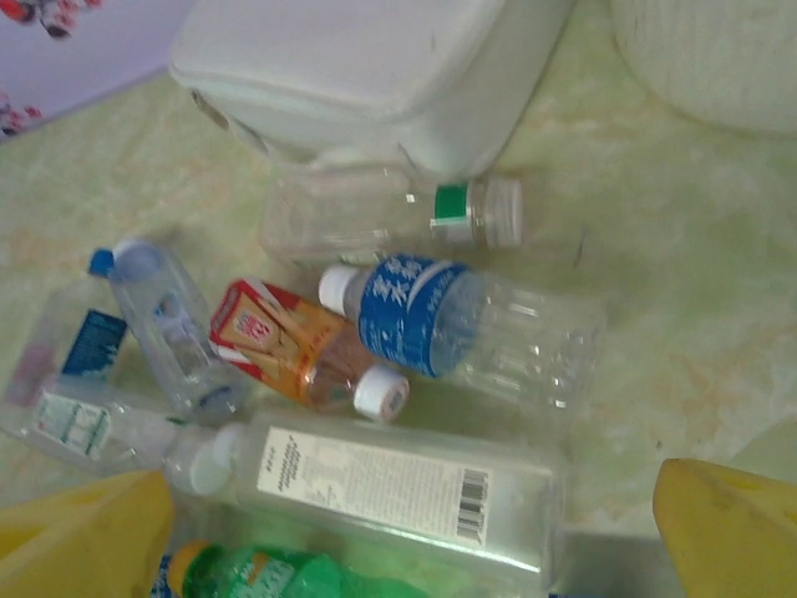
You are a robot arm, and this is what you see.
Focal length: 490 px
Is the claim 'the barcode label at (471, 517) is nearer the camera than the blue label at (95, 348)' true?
Yes.

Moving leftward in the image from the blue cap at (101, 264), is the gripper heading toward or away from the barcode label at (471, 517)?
Away from.

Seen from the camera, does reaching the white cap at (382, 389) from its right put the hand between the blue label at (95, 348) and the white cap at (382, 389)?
No.

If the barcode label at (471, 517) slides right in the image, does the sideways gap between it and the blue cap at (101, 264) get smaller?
No.

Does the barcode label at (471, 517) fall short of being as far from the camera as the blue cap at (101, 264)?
Yes.

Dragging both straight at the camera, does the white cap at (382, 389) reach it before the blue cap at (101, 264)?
Yes.

